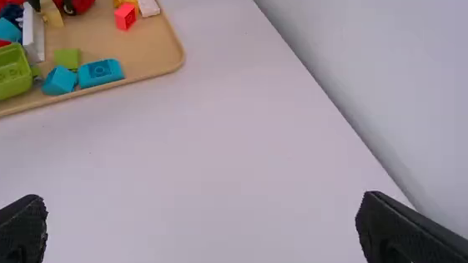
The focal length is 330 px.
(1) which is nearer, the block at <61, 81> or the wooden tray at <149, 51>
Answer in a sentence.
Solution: Looking at the block at <61, 81> and the wooden tray at <149, 51>, the camera sits closer to the block.
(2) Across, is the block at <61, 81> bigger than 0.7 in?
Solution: yes
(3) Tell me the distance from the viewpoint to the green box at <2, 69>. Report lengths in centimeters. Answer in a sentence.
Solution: The green box at <2, 69> is at a depth of 44.9 cm.
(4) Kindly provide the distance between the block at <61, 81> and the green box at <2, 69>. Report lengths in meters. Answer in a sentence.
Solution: The direct distance between the block at <61, 81> and the green box at <2, 69> works out to 0.089 m.
